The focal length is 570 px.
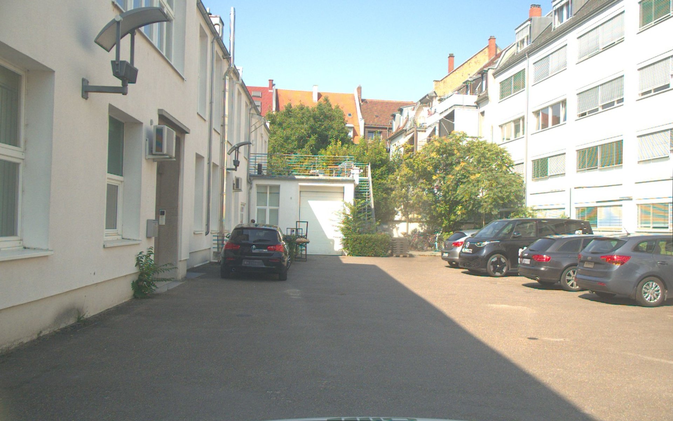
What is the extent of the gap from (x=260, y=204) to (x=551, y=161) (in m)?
18.0

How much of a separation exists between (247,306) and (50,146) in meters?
4.34

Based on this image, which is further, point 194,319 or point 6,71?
point 194,319

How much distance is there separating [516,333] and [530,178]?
101 ft

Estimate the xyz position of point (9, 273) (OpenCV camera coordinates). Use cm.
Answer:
(-354, 67, 603)

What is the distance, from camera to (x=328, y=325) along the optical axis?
843cm

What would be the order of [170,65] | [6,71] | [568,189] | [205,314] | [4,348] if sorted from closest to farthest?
[4,348]
[6,71]
[205,314]
[170,65]
[568,189]

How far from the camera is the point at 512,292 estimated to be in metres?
13.4

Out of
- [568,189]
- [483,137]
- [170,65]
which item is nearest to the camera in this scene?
[170,65]

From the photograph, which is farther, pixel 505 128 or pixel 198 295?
pixel 505 128

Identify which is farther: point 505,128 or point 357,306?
point 505,128

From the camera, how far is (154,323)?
809cm

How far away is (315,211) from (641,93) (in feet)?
56.5

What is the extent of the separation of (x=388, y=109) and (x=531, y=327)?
7192cm

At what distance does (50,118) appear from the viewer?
699 centimetres

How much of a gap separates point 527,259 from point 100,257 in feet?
36.8

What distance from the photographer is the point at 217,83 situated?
71.8 ft

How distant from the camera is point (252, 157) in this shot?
33.4 metres

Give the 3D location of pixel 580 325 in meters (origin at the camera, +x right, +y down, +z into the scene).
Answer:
(3.88, 1.83, 9.18)

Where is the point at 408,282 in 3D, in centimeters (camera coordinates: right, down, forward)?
(182, 196, 1541)

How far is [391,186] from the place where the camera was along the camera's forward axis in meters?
43.5

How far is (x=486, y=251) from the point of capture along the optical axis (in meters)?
18.7

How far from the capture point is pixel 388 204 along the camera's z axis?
41.7m
